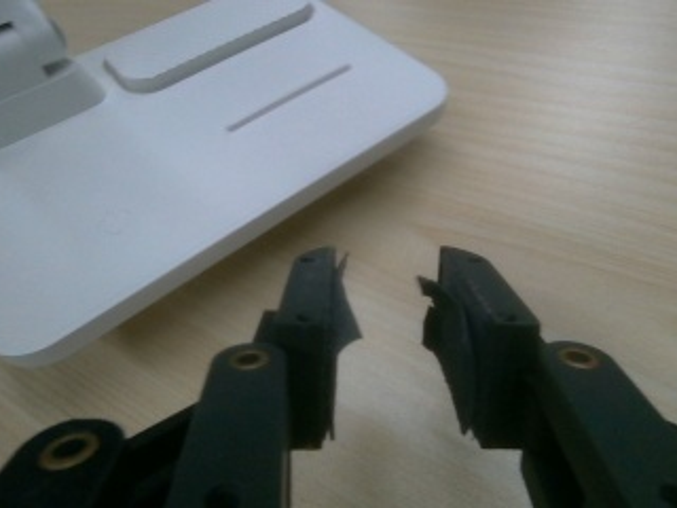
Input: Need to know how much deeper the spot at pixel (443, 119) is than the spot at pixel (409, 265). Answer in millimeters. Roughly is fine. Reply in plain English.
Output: How much farther the spot at pixel (443, 119) is than the spot at pixel (409, 265) from the camera: 42 millimetres.
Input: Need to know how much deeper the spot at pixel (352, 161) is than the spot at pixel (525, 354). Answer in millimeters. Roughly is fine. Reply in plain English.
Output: How much farther the spot at pixel (352, 161) is than the spot at pixel (525, 354) from the camera: 88 millimetres.
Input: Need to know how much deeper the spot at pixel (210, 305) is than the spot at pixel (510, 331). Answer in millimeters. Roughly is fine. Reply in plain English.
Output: How much farther the spot at pixel (210, 305) is than the spot at pixel (510, 331) from the camera: 93 millimetres.
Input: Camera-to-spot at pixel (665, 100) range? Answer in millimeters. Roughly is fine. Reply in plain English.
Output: The depth at the spot at pixel (665, 100) is 185 millimetres.
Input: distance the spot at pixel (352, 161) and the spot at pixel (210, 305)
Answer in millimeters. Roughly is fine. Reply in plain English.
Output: The straight-line distance between the spot at pixel (352, 161) and the spot at pixel (210, 305) is 71 millimetres.
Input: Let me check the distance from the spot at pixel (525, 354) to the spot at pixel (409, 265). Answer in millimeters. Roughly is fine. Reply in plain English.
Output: A string stretched from the spot at pixel (525, 354) to the spot at pixel (409, 265) would measure 89 millimetres.
